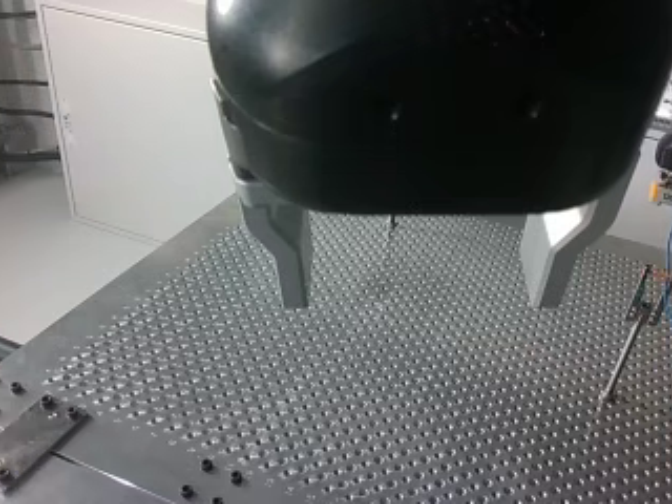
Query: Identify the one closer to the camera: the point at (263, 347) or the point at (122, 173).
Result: the point at (263, 347)
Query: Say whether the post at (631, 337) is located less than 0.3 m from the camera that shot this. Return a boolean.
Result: false
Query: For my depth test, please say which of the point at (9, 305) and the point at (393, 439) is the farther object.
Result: The point at (9, 305) is further away.
